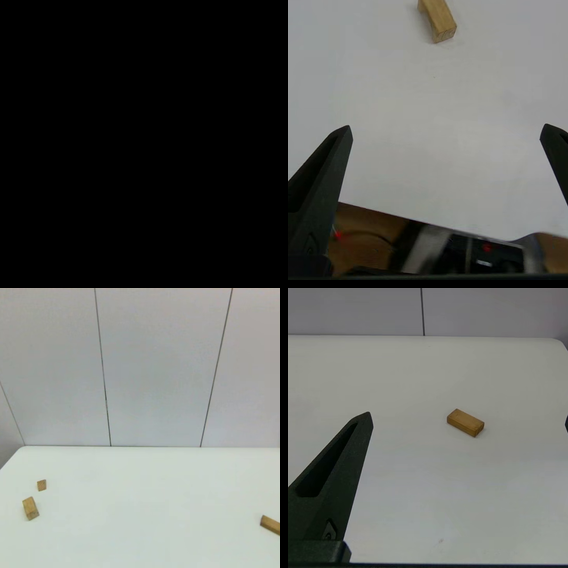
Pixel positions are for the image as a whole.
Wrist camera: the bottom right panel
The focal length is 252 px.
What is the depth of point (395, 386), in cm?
53.8
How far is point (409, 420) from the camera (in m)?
0.457
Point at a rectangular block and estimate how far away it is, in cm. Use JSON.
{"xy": [465, 422], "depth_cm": 42.4}
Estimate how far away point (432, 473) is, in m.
0.371
